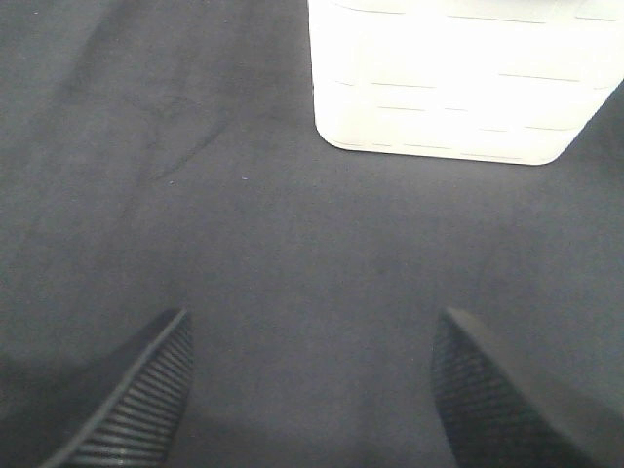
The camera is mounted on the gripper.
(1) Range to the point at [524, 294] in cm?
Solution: Roughly 35.2 cm from the viewpoint.
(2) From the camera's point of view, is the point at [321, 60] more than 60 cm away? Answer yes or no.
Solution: No
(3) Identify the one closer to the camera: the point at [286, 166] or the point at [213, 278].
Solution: The point at [213, 278] is nearer the lens.
